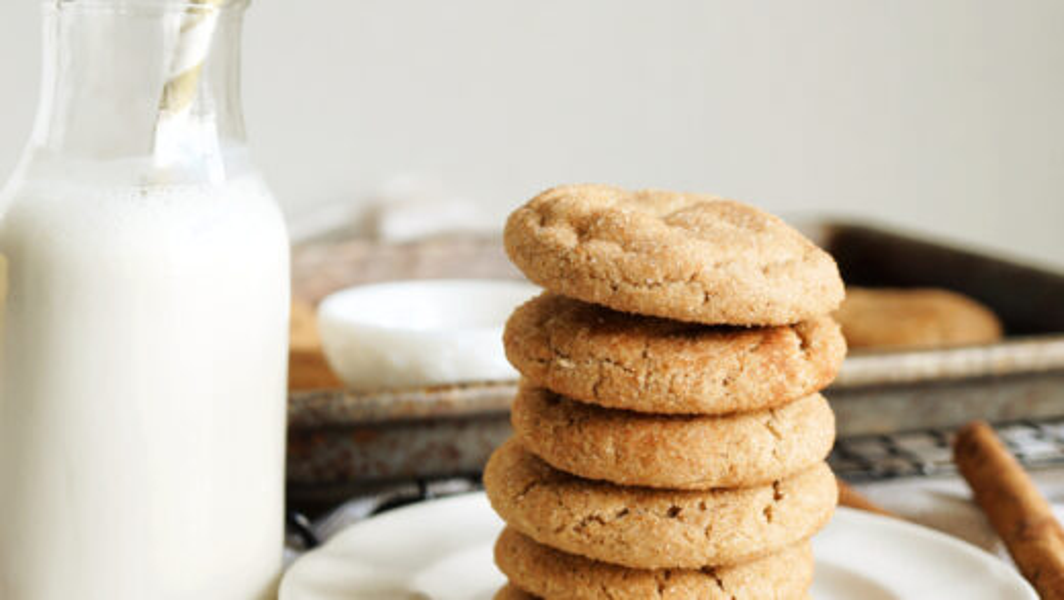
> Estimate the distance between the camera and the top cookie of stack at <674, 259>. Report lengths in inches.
roughly 15.6 inches
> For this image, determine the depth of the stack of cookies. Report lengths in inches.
roughly 15.8 inches
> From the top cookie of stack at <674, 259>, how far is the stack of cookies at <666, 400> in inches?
roughly 1.2 inches
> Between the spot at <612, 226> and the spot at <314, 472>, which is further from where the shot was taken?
the spot at <314, 472>
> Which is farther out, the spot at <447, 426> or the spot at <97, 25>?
the spot at <447, 426>
